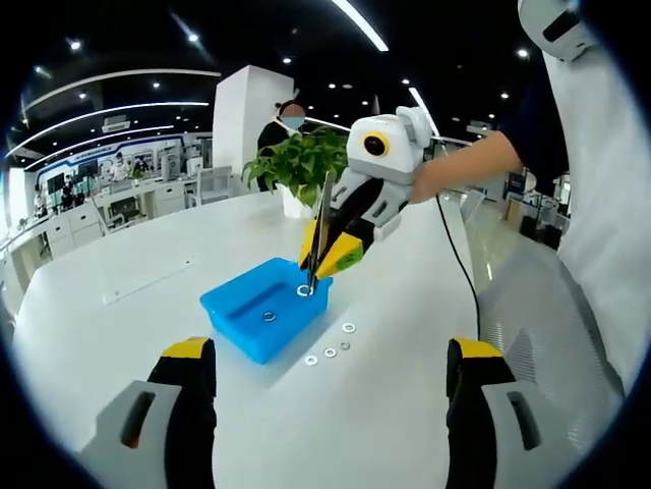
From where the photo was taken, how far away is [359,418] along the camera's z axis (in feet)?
0.537

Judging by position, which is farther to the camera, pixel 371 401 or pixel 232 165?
pixel 232 165

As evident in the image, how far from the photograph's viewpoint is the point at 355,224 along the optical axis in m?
0.195

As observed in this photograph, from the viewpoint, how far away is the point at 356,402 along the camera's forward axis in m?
0.181

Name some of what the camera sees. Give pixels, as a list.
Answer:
- small ring (302,292)

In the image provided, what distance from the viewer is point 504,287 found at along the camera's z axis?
29.9 centimetres

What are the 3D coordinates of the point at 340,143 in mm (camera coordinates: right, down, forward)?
(37, -357, 692)

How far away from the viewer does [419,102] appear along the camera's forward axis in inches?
142.09

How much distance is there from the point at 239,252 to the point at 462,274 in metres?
0.549

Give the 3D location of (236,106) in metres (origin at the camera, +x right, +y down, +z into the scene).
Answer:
(-1.448, -2.157, 2.600)

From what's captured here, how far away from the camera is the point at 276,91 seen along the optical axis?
284.8cm

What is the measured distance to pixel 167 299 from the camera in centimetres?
30.0

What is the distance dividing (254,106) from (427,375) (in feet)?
11.798

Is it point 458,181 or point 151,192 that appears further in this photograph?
point 151,192

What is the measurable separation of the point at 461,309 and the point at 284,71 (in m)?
4.257

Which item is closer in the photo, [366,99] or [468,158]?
[468,158]

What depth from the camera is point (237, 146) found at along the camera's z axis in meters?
2.808

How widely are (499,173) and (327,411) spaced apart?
1.302 ft
